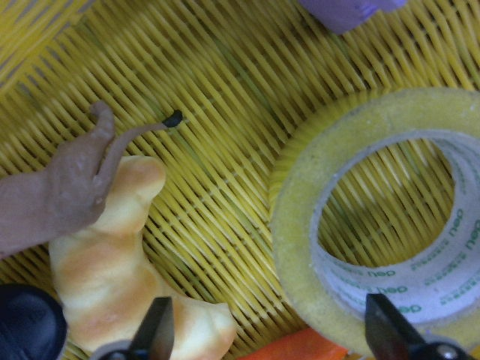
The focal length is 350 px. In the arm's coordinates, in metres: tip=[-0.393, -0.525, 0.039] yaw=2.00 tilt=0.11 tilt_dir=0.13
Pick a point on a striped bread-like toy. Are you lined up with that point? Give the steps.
Striped bread-like toy: pixel (106, 256)
Going straight down, the gripper lands at: (265, 276)
Gap right in the picture: about -0.073 m
Gap up in the picture: about 0.027 m
Picture right, in the arm's axes = (cos(yaw), sin(yaw)) = (cos(2.00), sin(2.00)) = (-0.416, 0.909)
Picture up, in the arm's axes = (-sin(yaw), cos(yaw)) = (-0.909, -0.416)
Move = gap right * picture right + gap up * picture up = -0.073 * (-0.416, 0.909) + 0.027 * (-0.909, -0.416) = (0.006, -0.078) m
Target = tip + move = (-0.393, -0.525) + (0.006, -0.078) = (-0.387, -0.603) m
Distance to move = sqrt(0.006^2 + (-0.078)^2) = 0.078 m
Lined up (within 0.02 m)? 0.078 >= 0.02, so no
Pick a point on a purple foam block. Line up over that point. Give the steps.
Purple foam block: pixel (352, 11)
Going straight down, the gripper lands at: (265, 276)
Gap right in the picture: about 0.032 m
Gap up in the picture: about 0.125 m
Picture right, in the arm's axes = (cos(yaw), sin(yaw)) = (cos(2.00), sin(2.00)) = (-0.416, 0.909)
Picture up, in the arm's axes = (-sin(yaw), cos(yaw)) = (-0.909, -0.416)
Move = gap right * picture right + gap up * picture up = 0.032 * (-0.416, 0.909) + 0.125 * (-0.909, -0.416) = (-0.127, -0.023) m
Target = tip + move = (-0.393, -0.525) + (-0.127, -0.023) = (-0.520, -0.548) m
Distance to move = sqrt((-0.127)^2 + (-0.023)^2) = 0.129 m
Already lined up (within 0.02 m)? 0.129 >= 0.02, so no
